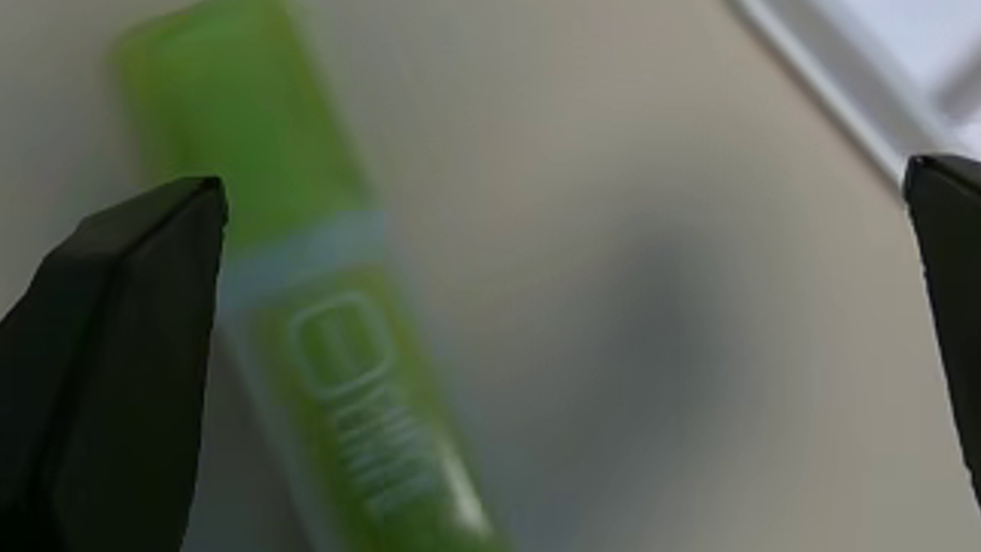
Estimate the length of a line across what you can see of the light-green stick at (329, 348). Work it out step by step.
Actual size ~ 2.3 cm
Edge pixels: (248, 383), (410, 314)
Apparent size = sqrt((410 - 248)**2 + (383 - 314)**2) = 176 px
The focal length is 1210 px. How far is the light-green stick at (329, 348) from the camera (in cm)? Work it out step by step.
Depth = focal length * actual size / apparent size = 1210 * 2.3 / 176 = 15.8 cm
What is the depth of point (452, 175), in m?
0.171
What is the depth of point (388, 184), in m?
0.169
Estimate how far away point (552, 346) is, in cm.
16.8
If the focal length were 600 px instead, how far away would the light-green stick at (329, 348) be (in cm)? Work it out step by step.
Depth = focal length * actual size / apparent size = 600 * 2.3 / 176 = 7.8 cm
